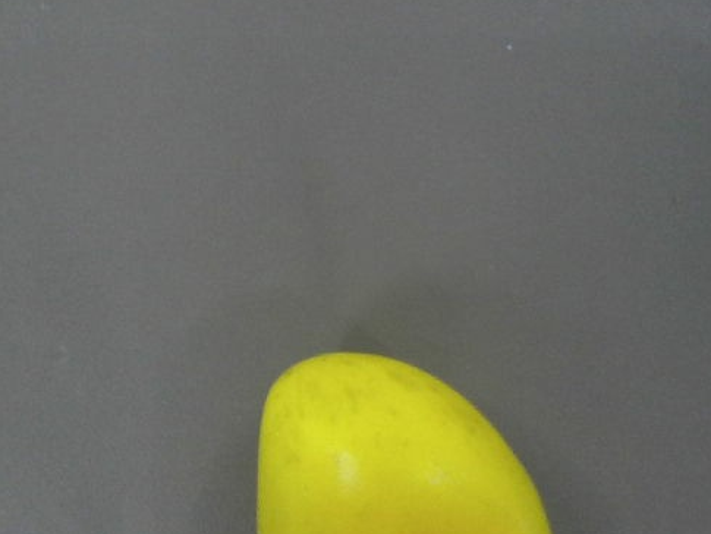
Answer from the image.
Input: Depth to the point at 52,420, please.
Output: ~17.3 centimetres
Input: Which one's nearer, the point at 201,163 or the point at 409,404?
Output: the point at 409,404
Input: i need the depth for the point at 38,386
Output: ~17.3 centimetres
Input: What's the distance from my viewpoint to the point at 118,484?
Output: ~17.3 centimetres
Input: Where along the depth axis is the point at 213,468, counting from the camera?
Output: ~17.3 centimetres
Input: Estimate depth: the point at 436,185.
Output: ~17.6 centimetres
